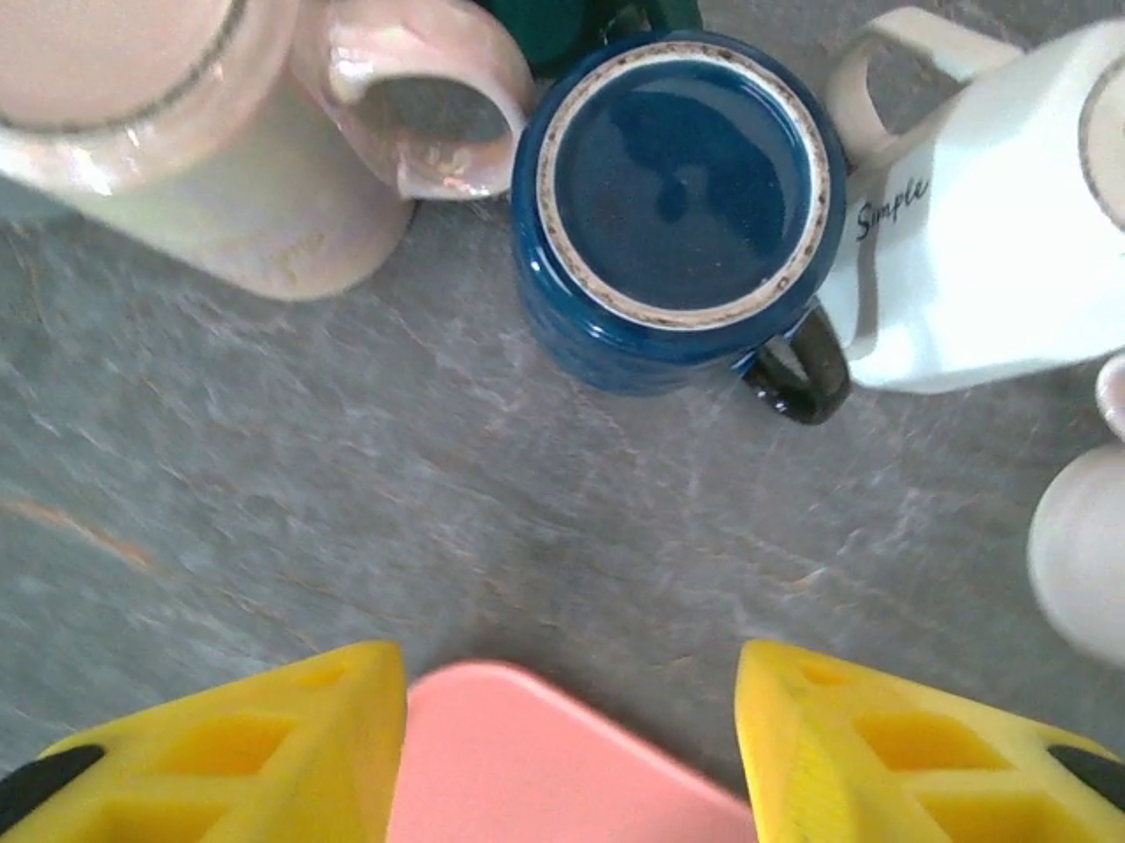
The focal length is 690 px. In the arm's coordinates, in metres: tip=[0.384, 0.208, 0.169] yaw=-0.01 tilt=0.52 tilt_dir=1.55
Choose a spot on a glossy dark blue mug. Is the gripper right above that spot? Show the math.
Glossy dark blue mug: at (677, 195)
Going straight down, the gripper lands at: (568, 544)
Offset right in the picture ≈ 0.025 m
Offset up in the picture ≈ 0.092 m
Picture right, in the arm's axes = (cos(yaw), sin(yaw)) = (cos(-0.01), sin(-0.01)) = (1.000, -0.010)
Picture up, in the arm's axes = (-sin(yaw), cos(yaw)) = (0.010, 1.000)
Move = offset right × picture right + offset up × picture up = 0.025 × (1.000, -0.010) + 0.092 × (0.010, 1.000) = (0.026, 0.092) m
Target = tip + move = (0.384, 0.208) + (0.026, 0.092) = (0.410, 0.300) m
Distance to move = √(0.026² + 0.092²) = 0.096 m
Lined up (within 0.02 m)? 0.096 ≥ 0.02, so no
